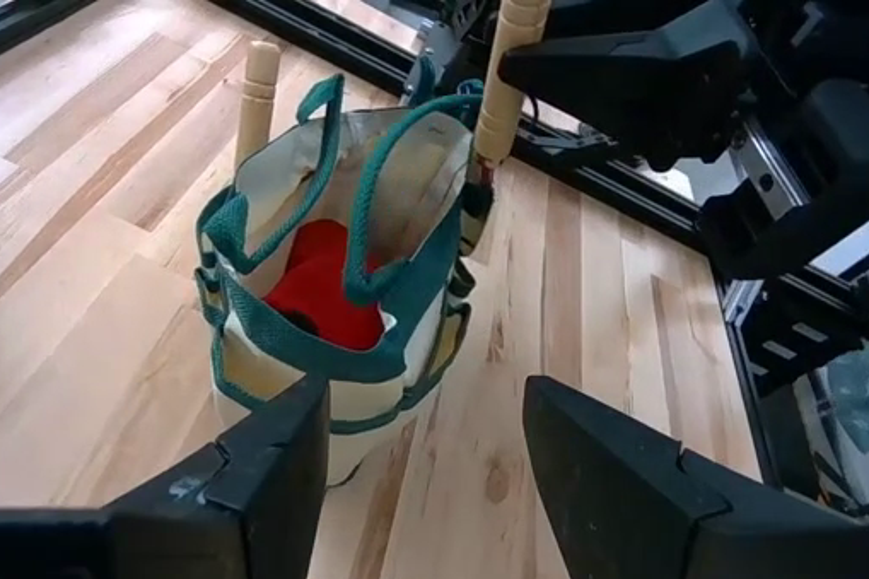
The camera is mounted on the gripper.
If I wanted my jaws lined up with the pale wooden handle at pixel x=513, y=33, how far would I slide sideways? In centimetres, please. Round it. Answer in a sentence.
I need to move sideways to line up with the pale wooden handle at pixel x=513, y=33, and the move is 4 centimetres to the right.
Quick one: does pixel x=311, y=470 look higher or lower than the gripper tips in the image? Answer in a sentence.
In the image, pixel x=311, y=470 appears lower than the gripper tips.
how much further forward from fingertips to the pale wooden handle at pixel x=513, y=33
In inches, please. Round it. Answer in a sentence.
Along the tool axis, the pale wooden handle at pixel x=513, y=33 sits beyond the tool tip by 5 inches.
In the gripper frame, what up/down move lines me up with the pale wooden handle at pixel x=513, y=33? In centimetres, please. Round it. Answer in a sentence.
The up/down offset of the pale wooden handle at pixel x=513, y=33 from the tool axis, in gripper coordinates, is 8 centimetres up.
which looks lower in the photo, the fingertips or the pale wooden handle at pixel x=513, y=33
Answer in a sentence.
The fingertips are lower in the photo.
